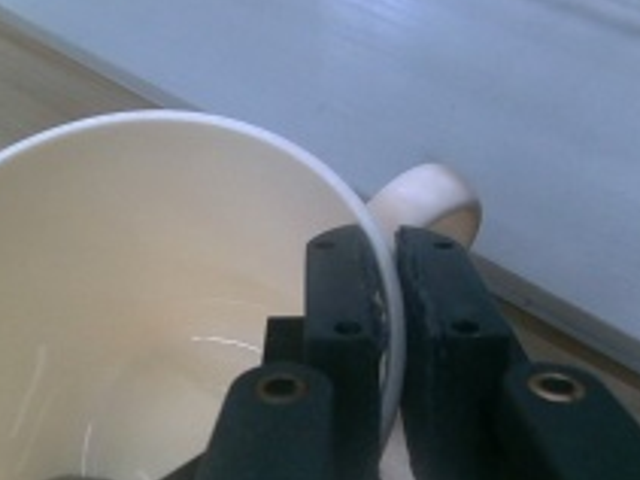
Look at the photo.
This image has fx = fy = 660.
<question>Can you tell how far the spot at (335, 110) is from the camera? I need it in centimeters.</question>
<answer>23.2cm.</answer>
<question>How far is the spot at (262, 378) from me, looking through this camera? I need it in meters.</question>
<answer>0.073m.</answer>
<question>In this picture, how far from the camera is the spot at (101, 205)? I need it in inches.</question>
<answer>5.8in.</answer>
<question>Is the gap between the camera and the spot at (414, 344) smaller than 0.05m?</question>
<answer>No.</answer>
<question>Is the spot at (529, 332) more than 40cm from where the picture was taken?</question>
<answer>No.</answer>
